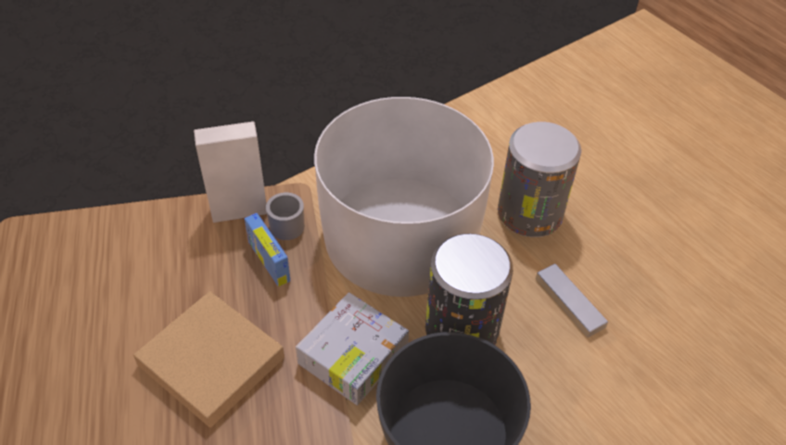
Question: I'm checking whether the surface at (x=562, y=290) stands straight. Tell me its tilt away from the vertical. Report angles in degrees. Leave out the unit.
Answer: 89

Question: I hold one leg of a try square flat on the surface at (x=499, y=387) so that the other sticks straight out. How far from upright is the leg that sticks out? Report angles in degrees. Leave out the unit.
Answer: 78

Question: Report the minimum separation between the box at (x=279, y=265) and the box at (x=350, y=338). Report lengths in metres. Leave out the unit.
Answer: 0.071

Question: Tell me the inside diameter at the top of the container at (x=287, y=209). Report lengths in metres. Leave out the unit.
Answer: 0.032

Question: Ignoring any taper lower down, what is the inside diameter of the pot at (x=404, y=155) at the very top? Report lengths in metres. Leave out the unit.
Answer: 0.173

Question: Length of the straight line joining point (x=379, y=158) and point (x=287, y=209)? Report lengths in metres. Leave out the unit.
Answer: 0.118

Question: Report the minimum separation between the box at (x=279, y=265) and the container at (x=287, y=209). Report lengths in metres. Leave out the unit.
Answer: 0.012

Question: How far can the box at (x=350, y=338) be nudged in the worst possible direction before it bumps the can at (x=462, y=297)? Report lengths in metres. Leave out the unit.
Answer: 0.022

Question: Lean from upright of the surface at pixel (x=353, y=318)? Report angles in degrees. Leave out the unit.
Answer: 90

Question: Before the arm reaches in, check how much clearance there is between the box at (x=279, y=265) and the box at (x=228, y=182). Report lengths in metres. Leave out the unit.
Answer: 0.032

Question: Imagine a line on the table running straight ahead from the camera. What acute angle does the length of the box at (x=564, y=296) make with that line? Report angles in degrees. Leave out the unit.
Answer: 32

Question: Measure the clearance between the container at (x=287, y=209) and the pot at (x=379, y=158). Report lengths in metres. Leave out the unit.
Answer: 0.019

